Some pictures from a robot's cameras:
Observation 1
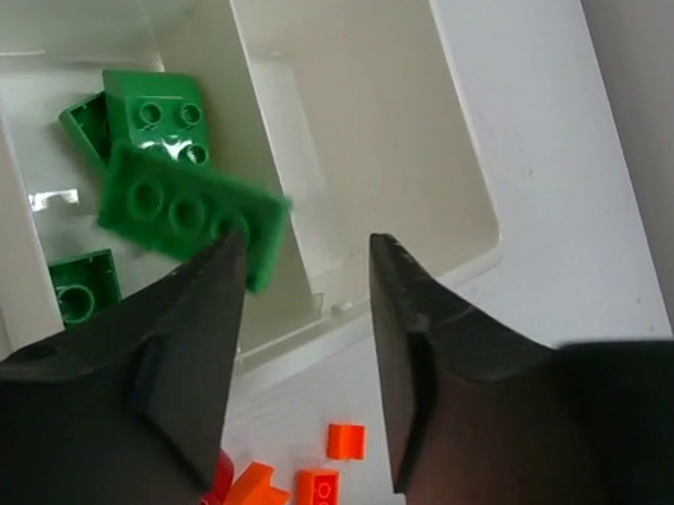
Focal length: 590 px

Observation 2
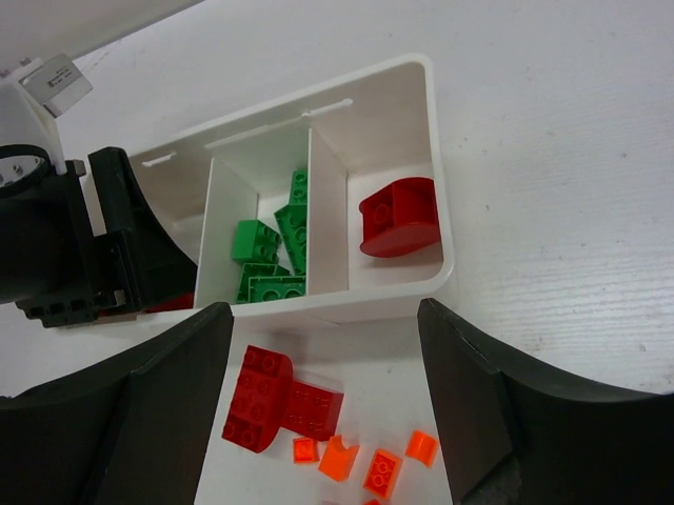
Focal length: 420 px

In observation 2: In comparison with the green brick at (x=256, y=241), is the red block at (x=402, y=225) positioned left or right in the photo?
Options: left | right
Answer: right
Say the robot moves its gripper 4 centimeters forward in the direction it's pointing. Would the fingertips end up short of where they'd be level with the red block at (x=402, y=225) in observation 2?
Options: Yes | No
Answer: Yes
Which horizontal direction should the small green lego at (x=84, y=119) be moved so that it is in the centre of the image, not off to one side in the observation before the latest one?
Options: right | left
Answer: right
